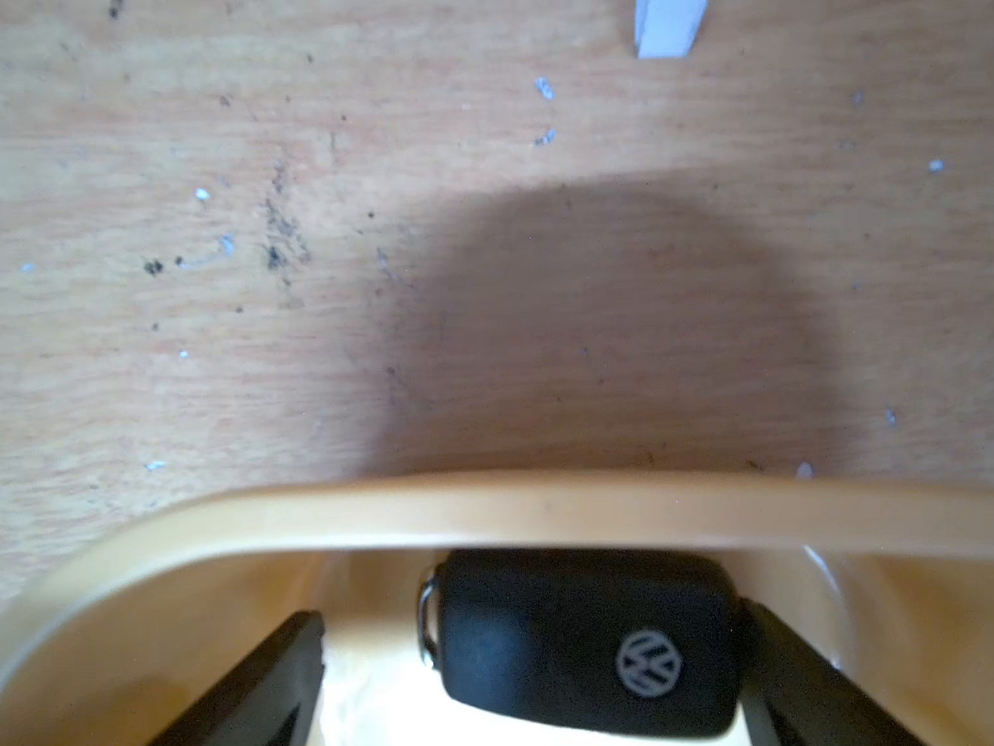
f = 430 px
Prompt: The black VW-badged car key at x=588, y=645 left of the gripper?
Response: no

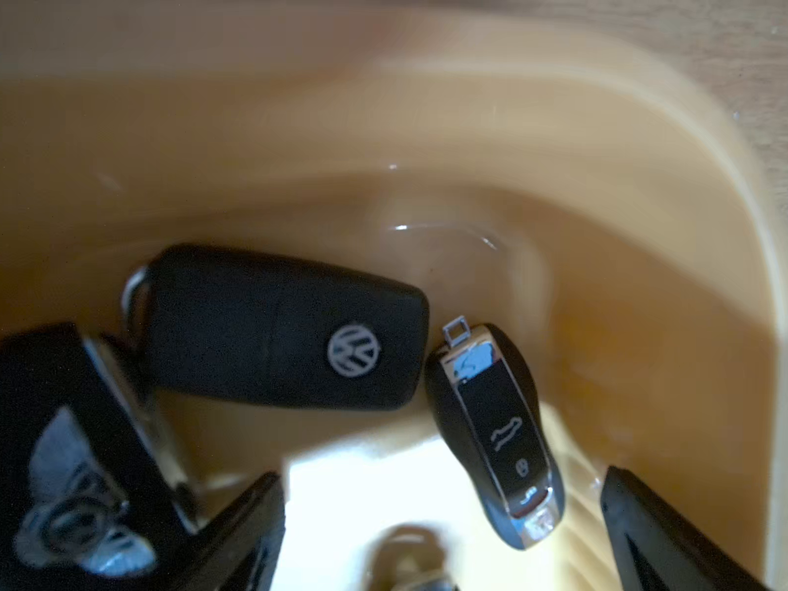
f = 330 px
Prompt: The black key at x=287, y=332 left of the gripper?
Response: yes

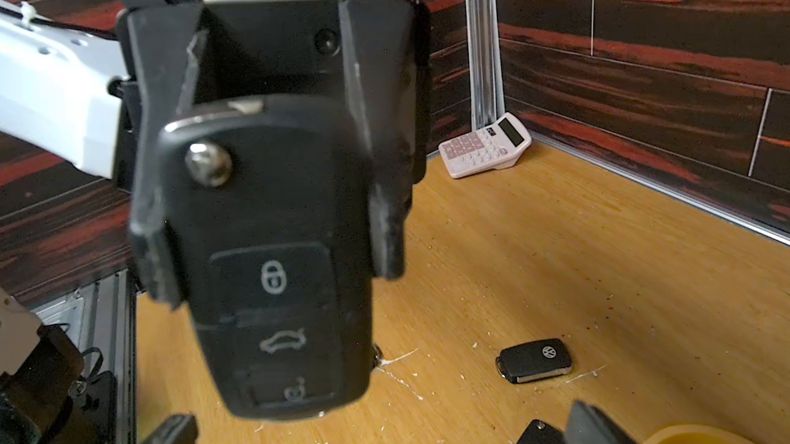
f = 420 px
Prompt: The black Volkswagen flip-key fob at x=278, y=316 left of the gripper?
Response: yes

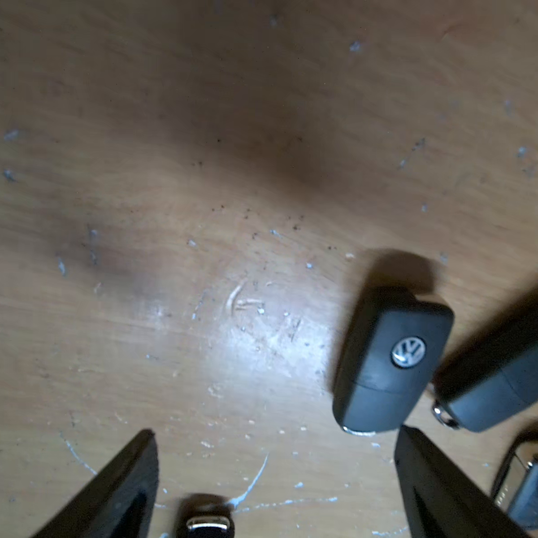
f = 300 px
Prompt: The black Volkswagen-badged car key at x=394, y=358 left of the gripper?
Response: no

